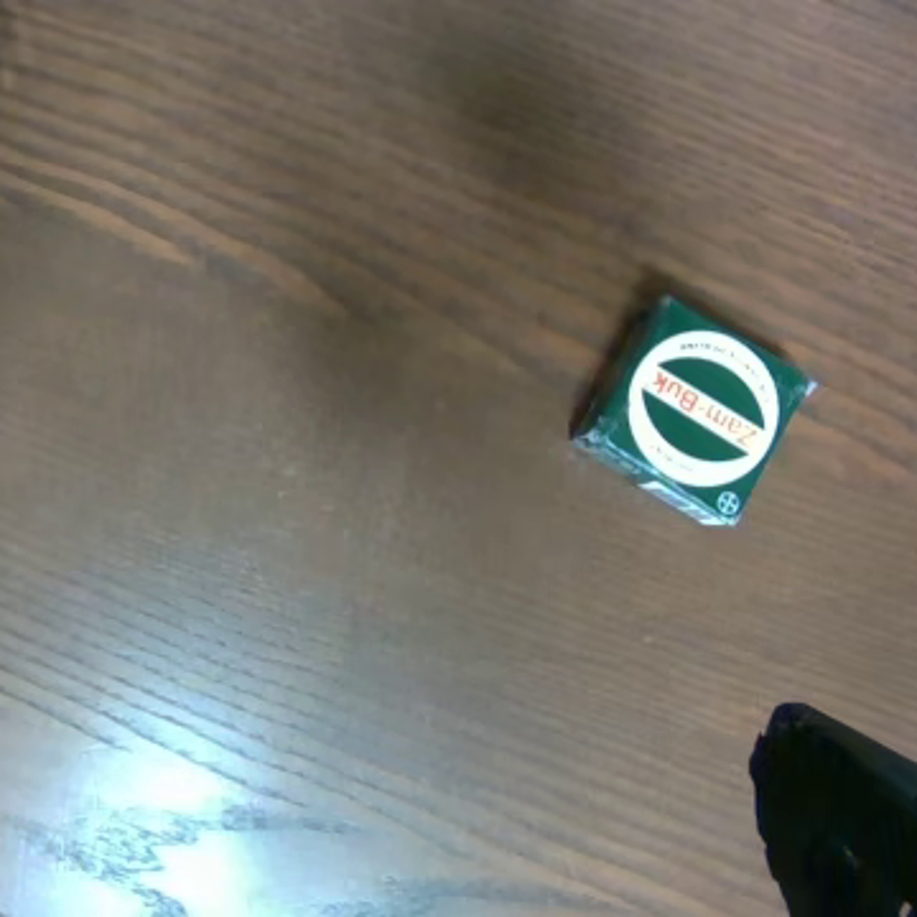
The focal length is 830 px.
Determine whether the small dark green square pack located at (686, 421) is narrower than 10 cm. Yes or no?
Yes
